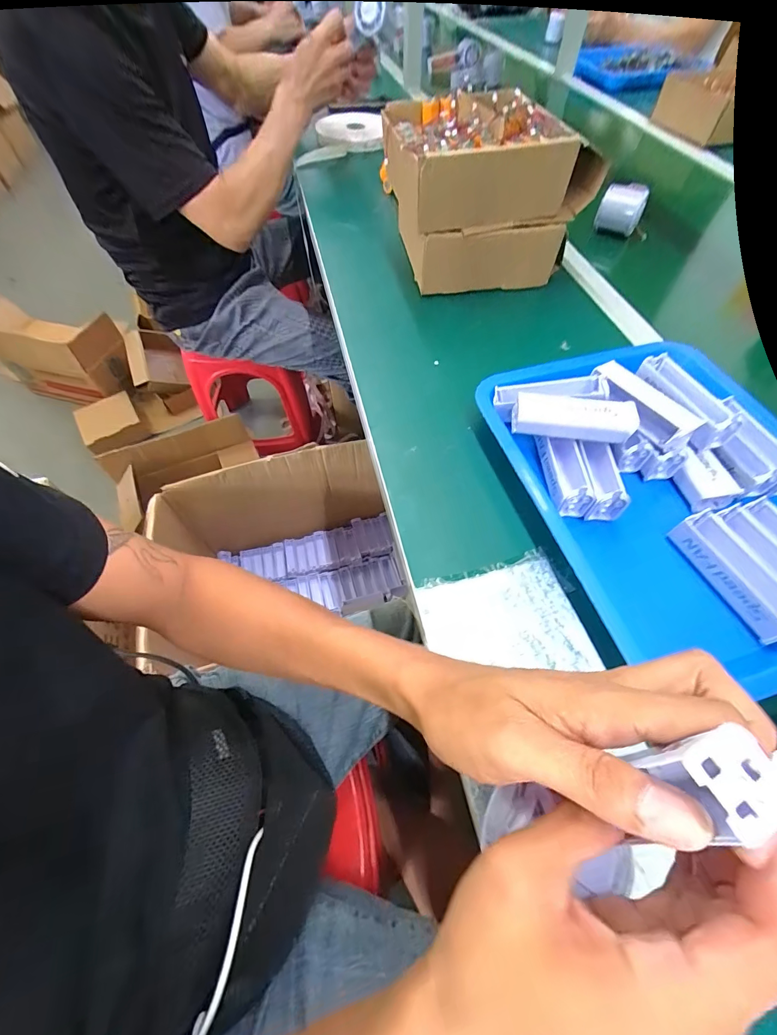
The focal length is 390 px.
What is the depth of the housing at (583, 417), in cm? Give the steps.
Endpoints: (511, 413), (639, 425)
Actual size ~ 11.6 cm
Apparent size = sqrt((639 - 511)**2 + (425 - 413)**2) = 129 px
Distance from the camera = focal length * actual size / apparent size = 390 * 11.6 / 129 = 35.1 cm
